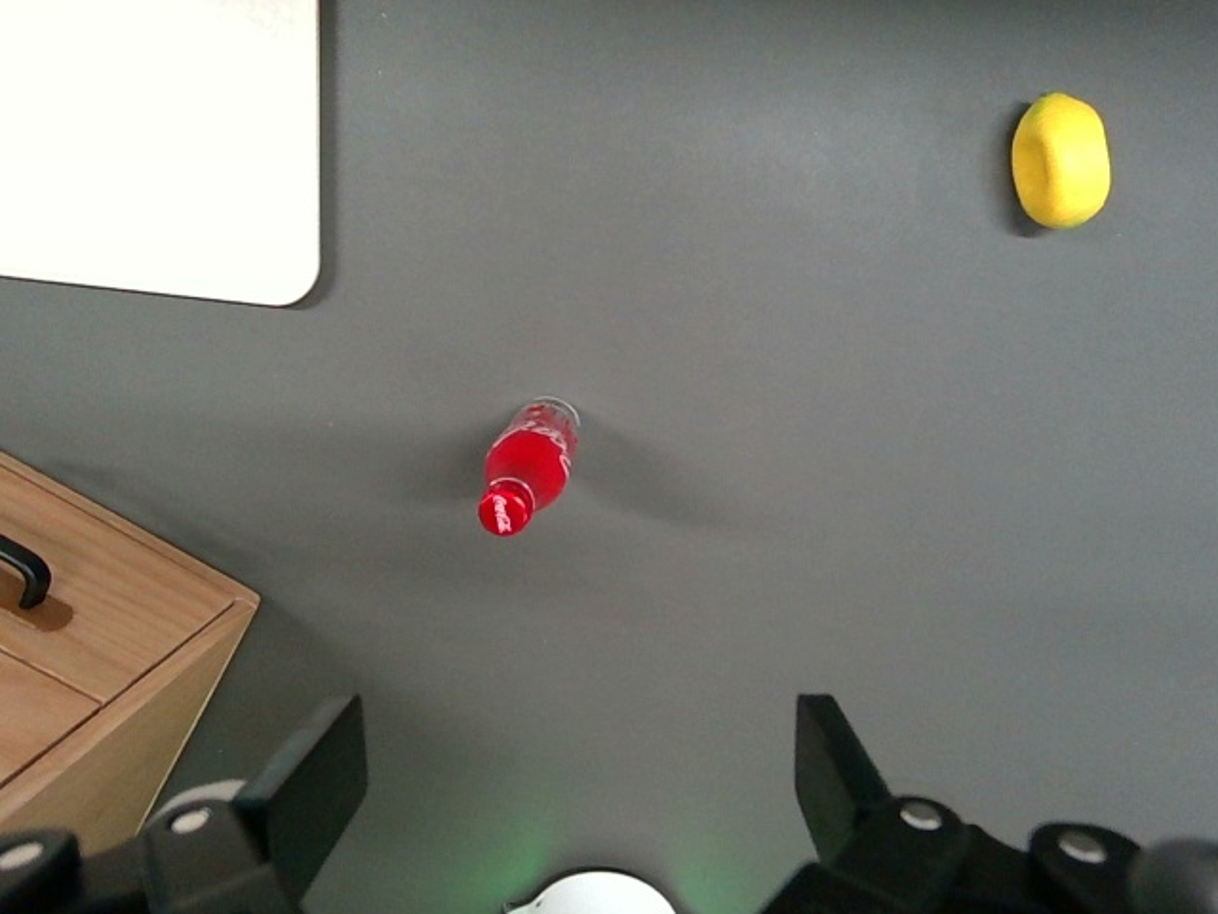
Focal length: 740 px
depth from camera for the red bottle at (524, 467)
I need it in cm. 42.9cm
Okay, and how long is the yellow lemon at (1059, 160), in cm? 8.8cm
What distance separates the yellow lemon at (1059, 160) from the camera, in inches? 18.5in
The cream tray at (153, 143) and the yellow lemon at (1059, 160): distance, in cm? 62.3cm
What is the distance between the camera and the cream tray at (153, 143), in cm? 52.2cm
